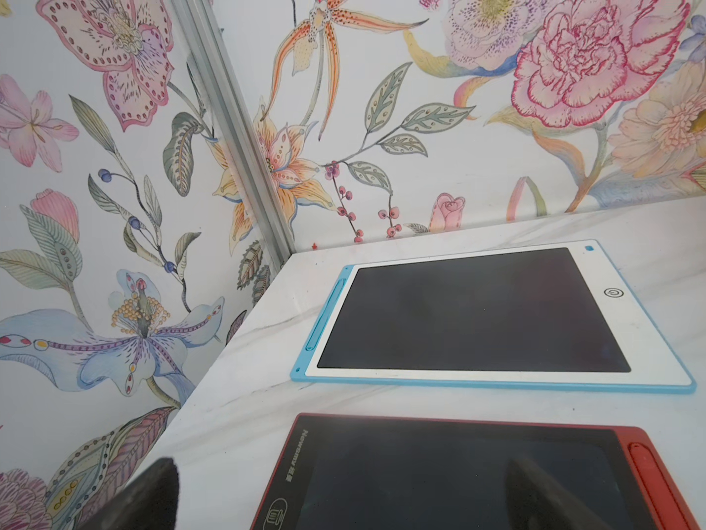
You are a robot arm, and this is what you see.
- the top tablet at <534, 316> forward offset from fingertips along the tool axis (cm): 17.8
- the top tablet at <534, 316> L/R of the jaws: right
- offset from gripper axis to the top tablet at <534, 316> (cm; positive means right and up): 16.1, -5.7
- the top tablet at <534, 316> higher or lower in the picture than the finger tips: higher
